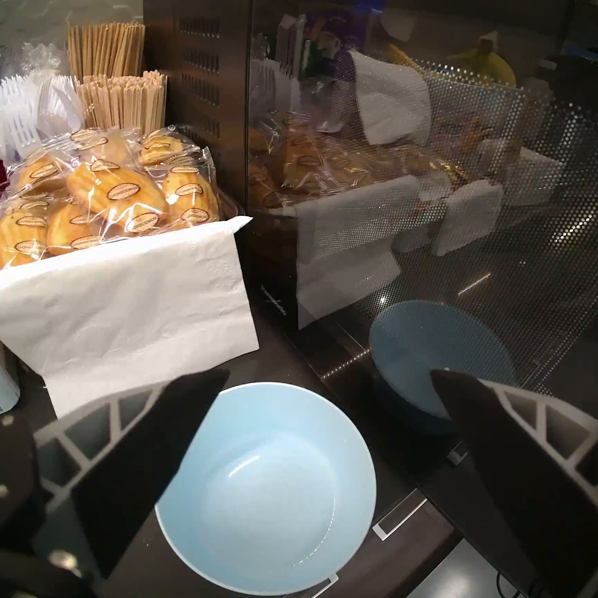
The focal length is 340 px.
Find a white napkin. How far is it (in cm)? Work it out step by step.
Pixel: (119, 299)
Edge pixels: (10, 349), (245, 289)
Size in pixels = √((245 − 10)² + (349 − 289)²) = 243 px
Actual size ≈ 16.4 cm
Distance = focal length × actual size ÷ size in pixels = 340 × 16.4 ÷ 243 = 22.9 cm
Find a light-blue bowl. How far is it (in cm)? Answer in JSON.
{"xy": [272, 496], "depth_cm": 20.4}
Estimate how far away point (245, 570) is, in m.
0.164
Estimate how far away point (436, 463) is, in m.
0.227
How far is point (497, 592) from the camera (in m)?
0.722
